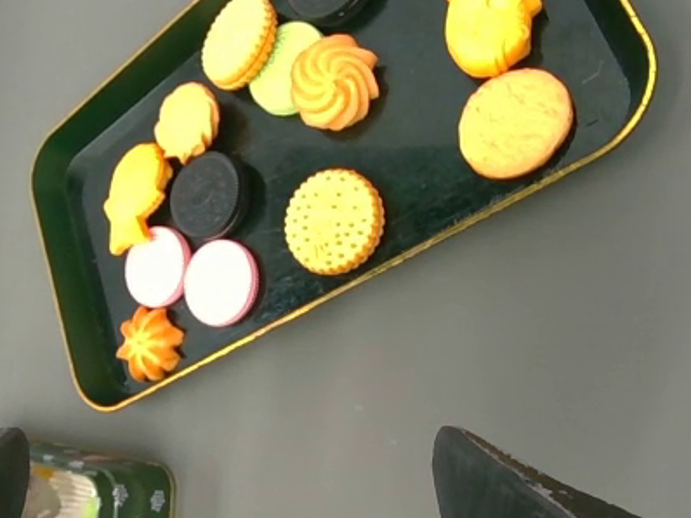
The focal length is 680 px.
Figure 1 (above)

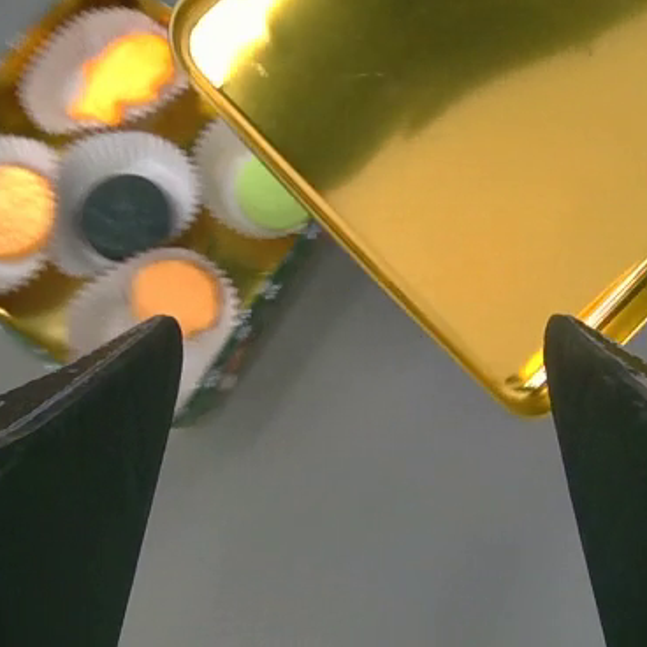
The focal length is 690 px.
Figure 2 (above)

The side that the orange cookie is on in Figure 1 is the right.
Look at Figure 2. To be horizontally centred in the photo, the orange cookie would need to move right.
